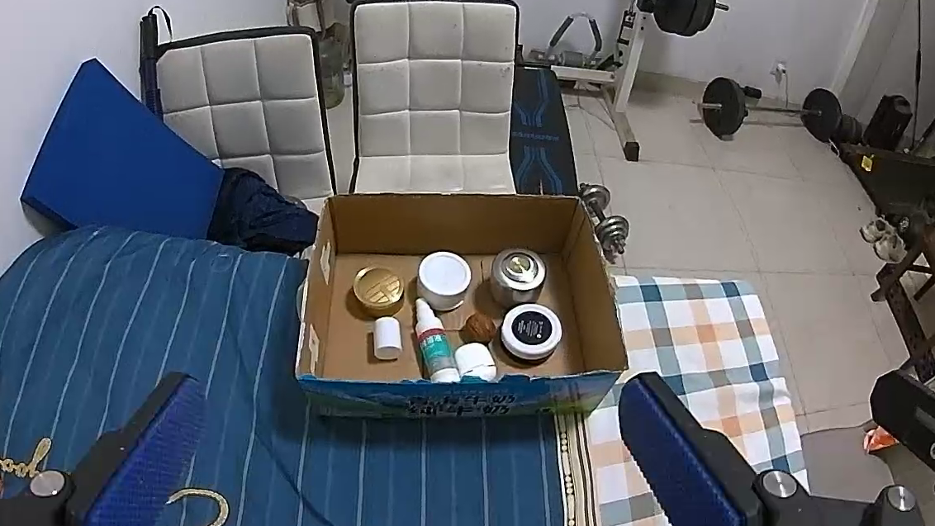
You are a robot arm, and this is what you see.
(1) Would nudging the gold lid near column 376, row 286 rightward in the camera's view give it more room from the silver jar? Answer in JSON.
Solution: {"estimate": "no"}
(2) Should I tell a person facing the camera to turn to their right from the silver jar to find the gold lid? Answer in JSON.
Solution: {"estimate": "yes"}
